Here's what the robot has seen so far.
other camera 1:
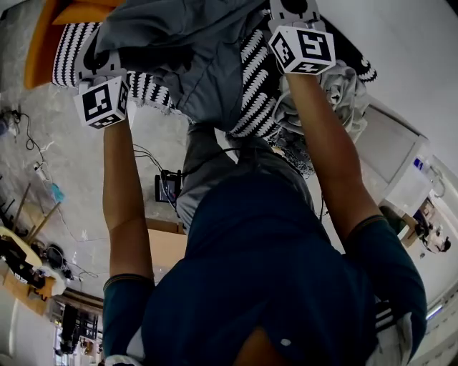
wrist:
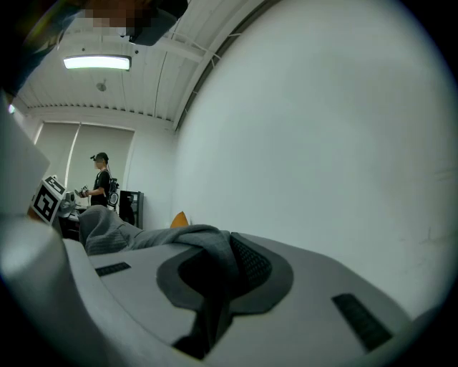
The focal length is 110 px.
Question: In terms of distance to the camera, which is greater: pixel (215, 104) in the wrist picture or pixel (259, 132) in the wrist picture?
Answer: As for pixel (215, 104) in the wrist picture and pixel (259, 132) in the wrist picture, the farther away is pixel (215, 104) in the wrist picture.

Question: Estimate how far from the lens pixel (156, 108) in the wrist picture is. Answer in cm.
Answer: From the look of it, pixel (156, 108) in the wrist picture is 187.1 cm from the camera.

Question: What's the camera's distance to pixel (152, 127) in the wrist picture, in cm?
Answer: Pixel (152, 127) in the wrist picture lies at roughly 217.5 cm from the camera.

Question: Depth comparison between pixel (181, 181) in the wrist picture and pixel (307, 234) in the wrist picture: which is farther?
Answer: Of pixel (181, 181) in the wrist picture and pixel (307, 234) in the wrist picture, the one with the larger depth is pixel (181, 181) in the wrist picture.

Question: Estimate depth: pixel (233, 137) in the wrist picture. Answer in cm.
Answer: Relative to the camera, pixel (233, 137) in the wrist picture sits at a depth of 54.6 cm.

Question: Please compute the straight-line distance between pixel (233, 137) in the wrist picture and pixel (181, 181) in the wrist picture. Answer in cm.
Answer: The Euclidean distance from pixel (233, 137) in the wrist picture to pixel (181, 181) in the wrist picture measures 109.2 cm.

